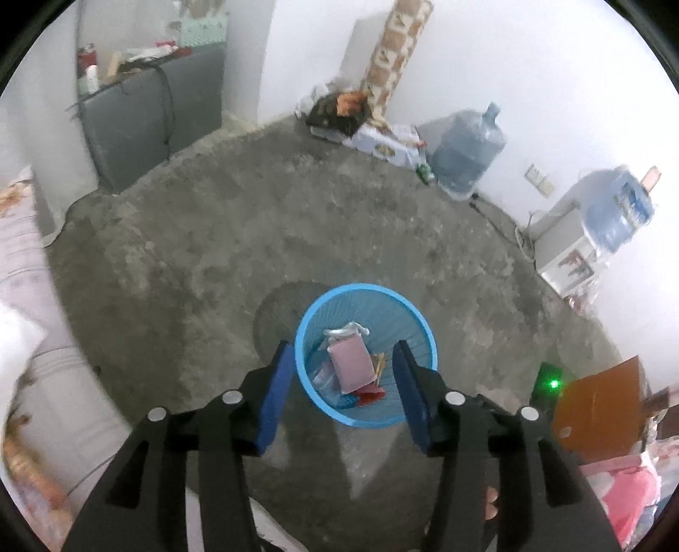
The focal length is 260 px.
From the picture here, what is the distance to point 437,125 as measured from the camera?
3.355 ft

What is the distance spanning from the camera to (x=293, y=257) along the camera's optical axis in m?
0.707

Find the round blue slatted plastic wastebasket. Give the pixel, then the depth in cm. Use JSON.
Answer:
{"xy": [367, 418], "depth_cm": 39.0}

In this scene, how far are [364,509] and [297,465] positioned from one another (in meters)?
0.201

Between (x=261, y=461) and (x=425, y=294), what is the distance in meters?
0.637

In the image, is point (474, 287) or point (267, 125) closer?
point (474, 287)

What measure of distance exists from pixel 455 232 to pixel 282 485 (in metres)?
1.011

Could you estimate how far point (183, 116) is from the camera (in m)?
0.683

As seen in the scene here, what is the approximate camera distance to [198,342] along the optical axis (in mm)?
539

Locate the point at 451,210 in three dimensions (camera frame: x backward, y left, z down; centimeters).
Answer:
(-101.2, -47.7, -32.5)

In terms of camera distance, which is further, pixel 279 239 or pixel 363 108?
pixel 363 108

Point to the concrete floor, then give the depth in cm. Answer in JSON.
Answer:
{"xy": [297, 238], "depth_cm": 74.0}

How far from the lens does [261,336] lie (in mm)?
589

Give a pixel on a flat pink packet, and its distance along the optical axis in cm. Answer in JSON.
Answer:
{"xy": [349, 365], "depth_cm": 51.4}

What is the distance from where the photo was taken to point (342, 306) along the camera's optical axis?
0.494m

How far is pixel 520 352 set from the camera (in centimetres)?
77.1

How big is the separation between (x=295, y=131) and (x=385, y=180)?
1.521 feet

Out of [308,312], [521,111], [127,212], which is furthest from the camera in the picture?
[521,111]

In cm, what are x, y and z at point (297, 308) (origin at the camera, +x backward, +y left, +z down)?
(-64.4, 10.4, 5.3)

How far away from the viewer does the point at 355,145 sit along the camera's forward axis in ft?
3.322
